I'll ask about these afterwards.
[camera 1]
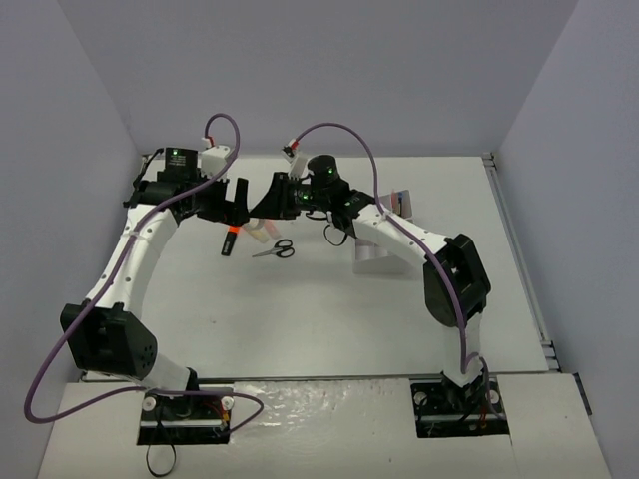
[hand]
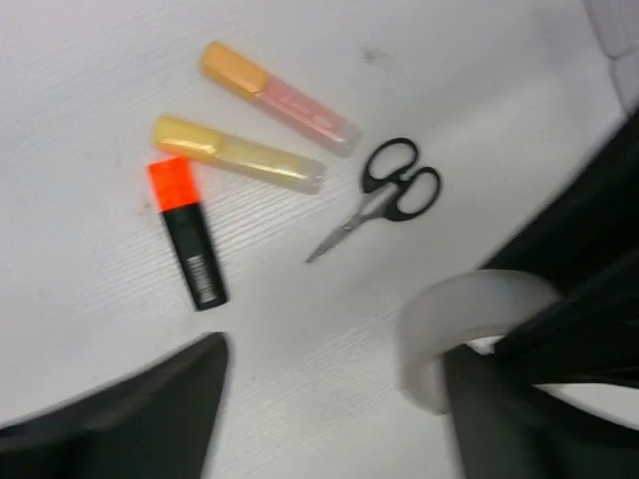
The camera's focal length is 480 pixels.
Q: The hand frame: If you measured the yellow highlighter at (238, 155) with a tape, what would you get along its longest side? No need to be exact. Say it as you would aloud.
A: twelve centimetres
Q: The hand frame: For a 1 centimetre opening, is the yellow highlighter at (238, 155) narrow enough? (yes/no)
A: no
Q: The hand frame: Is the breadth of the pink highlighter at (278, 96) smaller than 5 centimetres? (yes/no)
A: yes
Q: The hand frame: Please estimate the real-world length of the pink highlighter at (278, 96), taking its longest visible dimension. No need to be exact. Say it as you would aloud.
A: twelve centimetres
